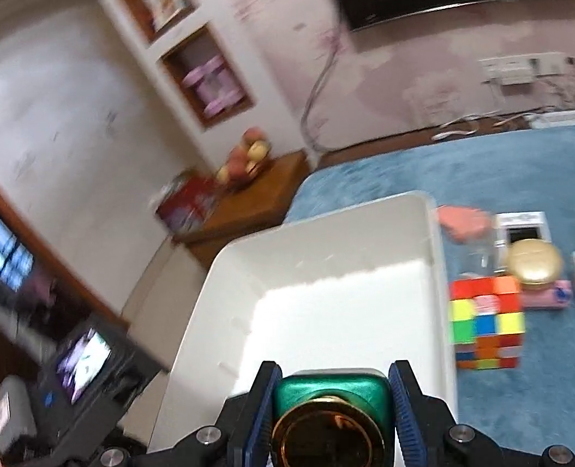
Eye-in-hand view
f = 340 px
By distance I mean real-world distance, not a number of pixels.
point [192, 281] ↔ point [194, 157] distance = 115cm
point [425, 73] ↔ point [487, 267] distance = 99cm
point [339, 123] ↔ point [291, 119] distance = 19cm
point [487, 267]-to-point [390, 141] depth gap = 93cm
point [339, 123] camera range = 127cm
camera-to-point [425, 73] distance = 102cm
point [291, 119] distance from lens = 123cm
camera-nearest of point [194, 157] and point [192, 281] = point [192, 281]
